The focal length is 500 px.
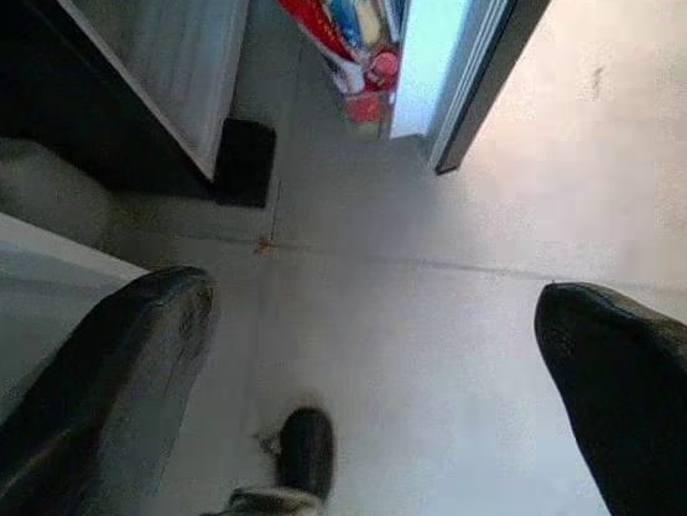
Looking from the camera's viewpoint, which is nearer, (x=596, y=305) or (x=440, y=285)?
(x=596, y=305)

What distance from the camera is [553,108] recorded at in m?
0.69

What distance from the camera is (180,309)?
0.08 metres

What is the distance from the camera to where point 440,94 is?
53.9 centimetres

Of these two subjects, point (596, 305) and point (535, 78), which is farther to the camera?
point (535, 78)

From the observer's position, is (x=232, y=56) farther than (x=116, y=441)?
Yes

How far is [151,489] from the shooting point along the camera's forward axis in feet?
0.26

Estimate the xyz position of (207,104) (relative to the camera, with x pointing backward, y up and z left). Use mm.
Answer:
(-643, 199, 177)

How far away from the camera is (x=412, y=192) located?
0.68m

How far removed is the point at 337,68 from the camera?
513 mm

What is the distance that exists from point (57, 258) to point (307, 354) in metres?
0.34

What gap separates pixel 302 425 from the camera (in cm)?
62.1

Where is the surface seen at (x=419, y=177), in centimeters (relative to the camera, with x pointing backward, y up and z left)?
(-68.3, 11.0, -10.2)

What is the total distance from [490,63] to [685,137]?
436 mm

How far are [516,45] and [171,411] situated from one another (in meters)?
0.39

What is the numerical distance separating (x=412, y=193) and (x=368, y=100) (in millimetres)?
155

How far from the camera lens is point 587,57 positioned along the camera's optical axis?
704 mm

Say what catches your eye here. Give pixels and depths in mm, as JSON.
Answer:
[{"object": "open door", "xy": [461, 86], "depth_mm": 465}]
